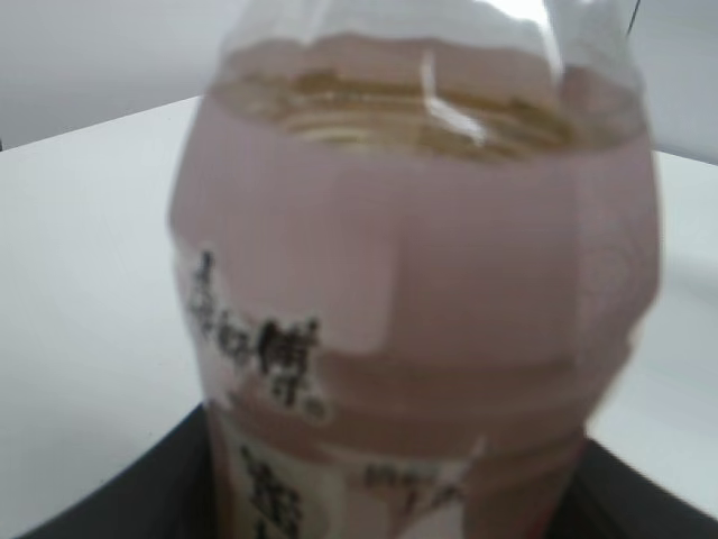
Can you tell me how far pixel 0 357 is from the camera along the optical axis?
261 mm

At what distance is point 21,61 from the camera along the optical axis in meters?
0.53

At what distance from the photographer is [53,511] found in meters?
0.20

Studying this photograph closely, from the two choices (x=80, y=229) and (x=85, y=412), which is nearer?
(x=85, y=412)

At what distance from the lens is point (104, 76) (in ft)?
1.99

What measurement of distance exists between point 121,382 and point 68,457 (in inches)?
1.64

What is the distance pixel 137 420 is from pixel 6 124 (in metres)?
0.44

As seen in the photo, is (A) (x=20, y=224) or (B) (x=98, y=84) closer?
(A) (x=20, y=224)

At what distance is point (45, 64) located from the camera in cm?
55.2

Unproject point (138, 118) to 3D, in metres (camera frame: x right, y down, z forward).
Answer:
(-0.214, -0.129, 0.540)

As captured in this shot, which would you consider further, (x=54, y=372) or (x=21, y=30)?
(x=21, y=30)

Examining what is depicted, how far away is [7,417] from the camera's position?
233 mm

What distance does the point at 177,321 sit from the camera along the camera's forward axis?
0.29 metres

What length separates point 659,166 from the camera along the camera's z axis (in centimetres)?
54.5

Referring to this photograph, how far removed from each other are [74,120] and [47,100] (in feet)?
0.11

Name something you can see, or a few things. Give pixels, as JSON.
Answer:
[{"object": "label", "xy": [415, 336]}]

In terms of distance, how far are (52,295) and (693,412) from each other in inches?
13.22

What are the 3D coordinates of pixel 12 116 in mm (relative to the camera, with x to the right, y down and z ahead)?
(-339, -132, 545)
